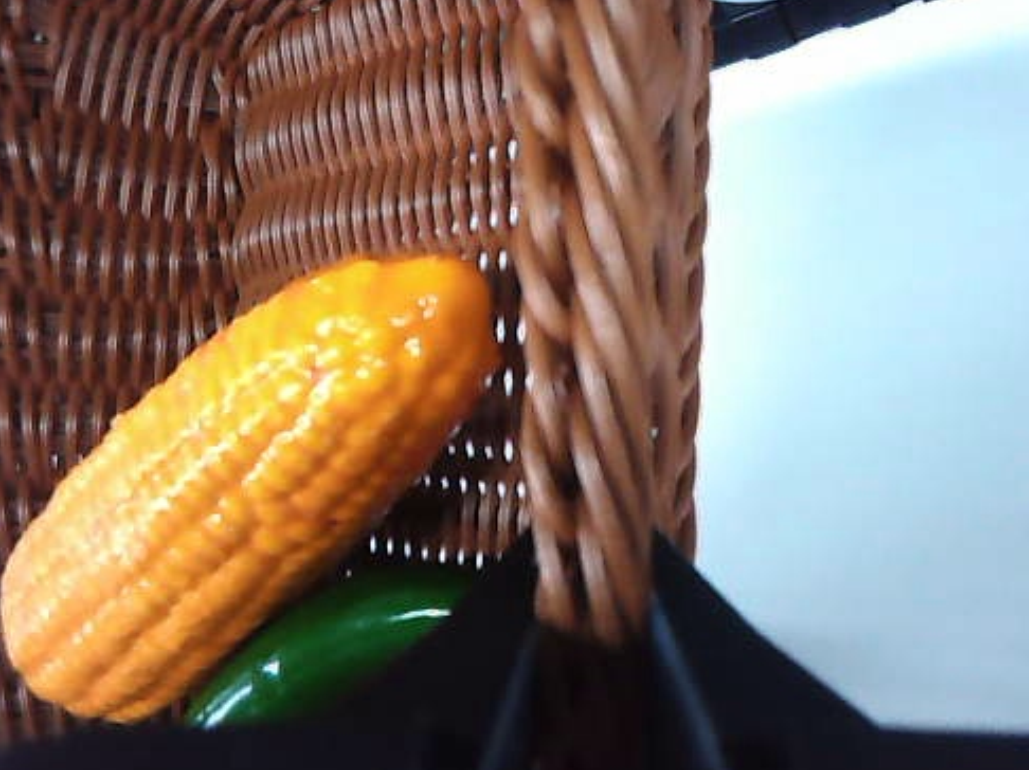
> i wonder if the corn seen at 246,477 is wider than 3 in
No
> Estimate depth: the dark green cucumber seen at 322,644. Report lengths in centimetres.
The dark green cucumber seen at 322,644 sits about 16.0 cm away.
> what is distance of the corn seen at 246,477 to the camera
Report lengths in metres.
About 0.153 m.
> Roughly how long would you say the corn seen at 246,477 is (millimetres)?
112 mm.
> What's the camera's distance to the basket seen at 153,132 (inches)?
9.4 in or so.
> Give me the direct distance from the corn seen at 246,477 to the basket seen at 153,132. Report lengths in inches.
roughly 5.0 in
